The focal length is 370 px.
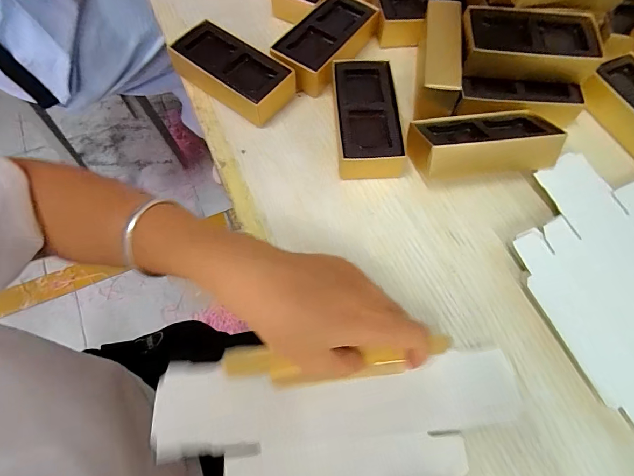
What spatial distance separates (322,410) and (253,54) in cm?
32.0

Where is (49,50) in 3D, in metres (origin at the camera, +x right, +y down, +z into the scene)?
(-0.445, -0.313, 0.622)

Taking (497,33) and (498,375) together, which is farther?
(497,33)

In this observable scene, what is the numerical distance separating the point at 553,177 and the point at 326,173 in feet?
0.65

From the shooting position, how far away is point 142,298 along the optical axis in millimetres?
1040

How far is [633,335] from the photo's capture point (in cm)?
27.3

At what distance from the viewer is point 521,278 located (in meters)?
0.30

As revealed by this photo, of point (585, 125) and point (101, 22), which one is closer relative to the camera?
point (585, 125)

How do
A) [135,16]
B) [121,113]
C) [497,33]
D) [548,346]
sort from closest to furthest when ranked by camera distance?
[548,346]
[497,33]
[135,16]
[121,113]

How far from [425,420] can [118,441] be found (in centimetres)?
21.6

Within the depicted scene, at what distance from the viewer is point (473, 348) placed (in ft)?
0.92

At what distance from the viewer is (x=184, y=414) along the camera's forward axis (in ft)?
0.82

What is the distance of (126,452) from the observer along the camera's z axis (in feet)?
0.87

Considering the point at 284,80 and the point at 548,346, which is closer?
the point at 548,346

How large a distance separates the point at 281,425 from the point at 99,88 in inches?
29.15

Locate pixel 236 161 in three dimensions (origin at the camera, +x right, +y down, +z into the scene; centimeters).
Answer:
(-7.4, -7.0, 34.5)

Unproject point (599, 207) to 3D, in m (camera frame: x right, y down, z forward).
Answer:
(0.239, -0.026, 0.315)

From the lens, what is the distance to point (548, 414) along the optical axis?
0.26 metres

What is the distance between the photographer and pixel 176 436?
9.57 inches

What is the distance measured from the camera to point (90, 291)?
1.04 metres

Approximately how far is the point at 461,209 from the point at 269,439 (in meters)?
0.24

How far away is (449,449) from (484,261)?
0.476 feet

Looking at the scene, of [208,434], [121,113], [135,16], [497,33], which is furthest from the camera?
[121,113]
